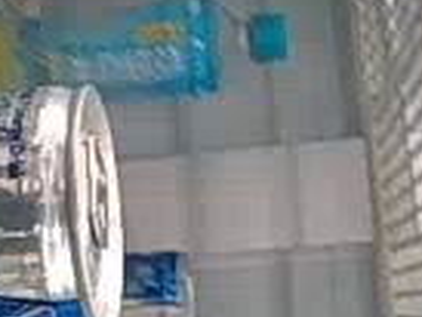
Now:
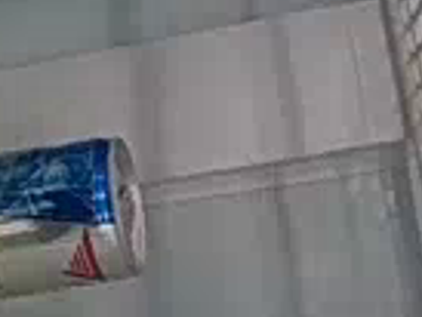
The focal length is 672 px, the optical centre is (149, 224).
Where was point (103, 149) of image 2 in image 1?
[173, 257]
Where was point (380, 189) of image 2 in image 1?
[357, 274]
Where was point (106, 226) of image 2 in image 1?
[174, 307]
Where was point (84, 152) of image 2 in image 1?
[162, 259]
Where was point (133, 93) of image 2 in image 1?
[186, 190]
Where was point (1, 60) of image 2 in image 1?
hidden
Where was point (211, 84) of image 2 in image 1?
[241, 189]
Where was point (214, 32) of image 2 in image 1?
[246, 152]
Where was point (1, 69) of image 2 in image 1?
hidden
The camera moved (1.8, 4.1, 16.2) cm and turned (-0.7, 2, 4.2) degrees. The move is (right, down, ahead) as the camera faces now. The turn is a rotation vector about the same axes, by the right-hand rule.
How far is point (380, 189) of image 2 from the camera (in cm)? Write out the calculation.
Match in image 1: (357, 274)
Lens distortion: small
Corrected for the turn = (357, 274) rotated by (0.7, -2, -4.2) degrees = (334, 251)
Shift in y = 251 - 189 = 62 px
Pixels from centre = 251 - 224 = 27 px
Depth = (focal length * move down - pixels from centre * move ahead) / shift = (672 * 4.1 - 27 * 16.2) / 62 = (2755.2 - 437.4) / 62 = 2317.8 / 62 = 37.4 cm
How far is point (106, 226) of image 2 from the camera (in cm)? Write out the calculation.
Match in image 1: (174, 307)
Lens distortion: small
Corrected for the turn = (174, 307) rotated by (0.7, -2, -4.2) degrees = (156, 297)
Shift in y = 297 - 226 = 71 px
Pixels from centre = 297 - 224 = 73 px
Depth = (focal length * move down - pixels from centre * move ahead) / shift = (672 * 4.1 - 73 * 16.2) / 71 = (2755.2 - 1182.6) / 71 = 1572.6 / 71 = 22.1 cm
